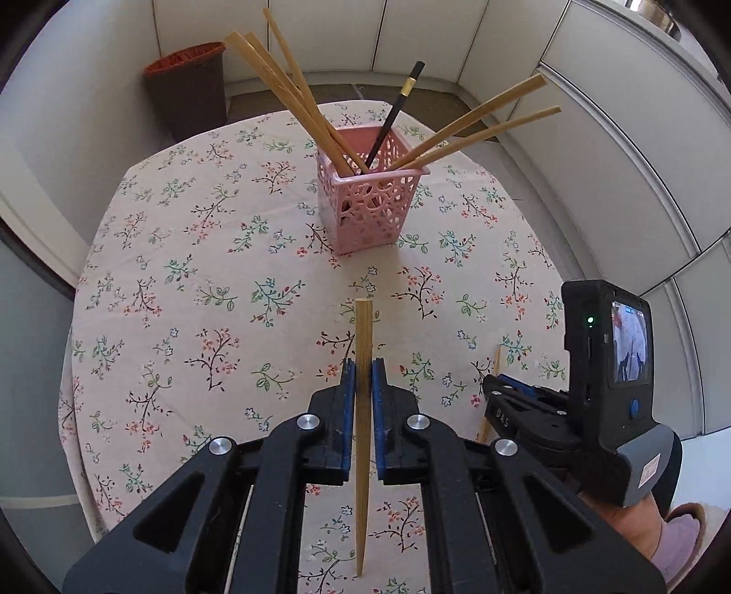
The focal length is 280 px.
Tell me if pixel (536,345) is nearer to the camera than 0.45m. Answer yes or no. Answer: Yes.
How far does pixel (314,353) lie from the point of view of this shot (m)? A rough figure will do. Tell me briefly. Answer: Pixel (314,353) is at a depth of 0.23m.
